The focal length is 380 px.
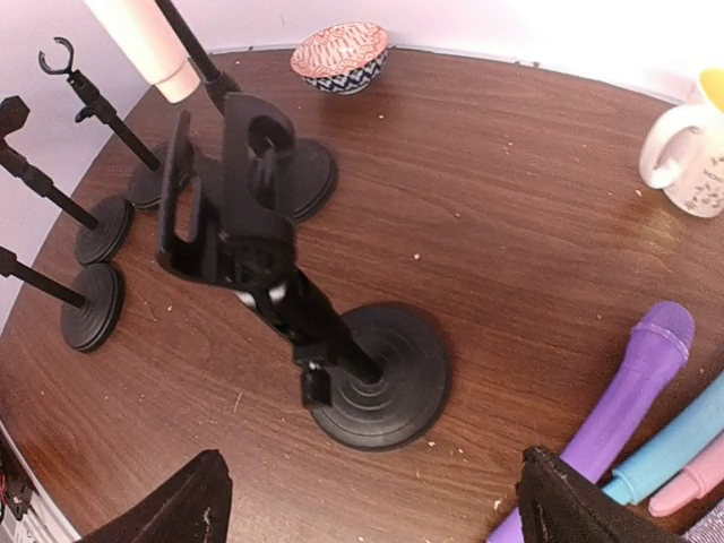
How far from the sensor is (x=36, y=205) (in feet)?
1.63

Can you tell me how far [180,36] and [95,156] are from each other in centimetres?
54.1

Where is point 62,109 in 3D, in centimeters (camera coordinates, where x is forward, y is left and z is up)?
(48.8, 53.9, 28.2)

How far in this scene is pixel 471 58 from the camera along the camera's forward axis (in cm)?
42.1

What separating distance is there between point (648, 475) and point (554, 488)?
20.6 cm

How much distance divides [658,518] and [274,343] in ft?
1.13

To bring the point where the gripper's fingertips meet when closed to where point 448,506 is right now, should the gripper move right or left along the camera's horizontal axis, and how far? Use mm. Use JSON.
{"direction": "right", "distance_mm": 56}

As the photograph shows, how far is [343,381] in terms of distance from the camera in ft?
0.89

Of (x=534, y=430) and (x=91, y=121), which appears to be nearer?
(x=534, y=430)

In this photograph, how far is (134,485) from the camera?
0.923 feet

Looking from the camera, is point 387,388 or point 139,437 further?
point 139,437

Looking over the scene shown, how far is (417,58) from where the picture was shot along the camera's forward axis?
440 millimetres

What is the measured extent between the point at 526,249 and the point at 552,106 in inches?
7.31

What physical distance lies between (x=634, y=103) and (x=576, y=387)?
1.092ft

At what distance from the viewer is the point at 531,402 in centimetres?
25.1

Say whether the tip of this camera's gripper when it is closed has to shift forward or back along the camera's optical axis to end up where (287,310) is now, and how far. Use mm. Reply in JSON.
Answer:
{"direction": "forward", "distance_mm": 33}

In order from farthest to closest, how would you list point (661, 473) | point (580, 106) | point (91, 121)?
point (91, 121), point (580, 106), point (661, 473)

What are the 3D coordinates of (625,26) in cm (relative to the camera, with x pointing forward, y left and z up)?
(31.0, -29.6, 27.9)

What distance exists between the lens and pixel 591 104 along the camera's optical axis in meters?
0.35

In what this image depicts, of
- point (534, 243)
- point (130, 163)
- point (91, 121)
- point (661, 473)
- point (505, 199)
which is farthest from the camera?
point (91, 121)

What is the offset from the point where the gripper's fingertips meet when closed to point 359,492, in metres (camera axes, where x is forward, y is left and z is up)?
(0.157, 0.008, -0.110)

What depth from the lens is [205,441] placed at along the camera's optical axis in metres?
0.29

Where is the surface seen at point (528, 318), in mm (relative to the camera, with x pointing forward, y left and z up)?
(277, -124, -38)

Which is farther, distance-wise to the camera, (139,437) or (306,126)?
(306,126)

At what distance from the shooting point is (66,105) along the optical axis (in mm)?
492

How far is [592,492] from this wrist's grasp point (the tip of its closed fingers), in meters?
0.06

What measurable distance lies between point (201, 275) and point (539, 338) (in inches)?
9.76
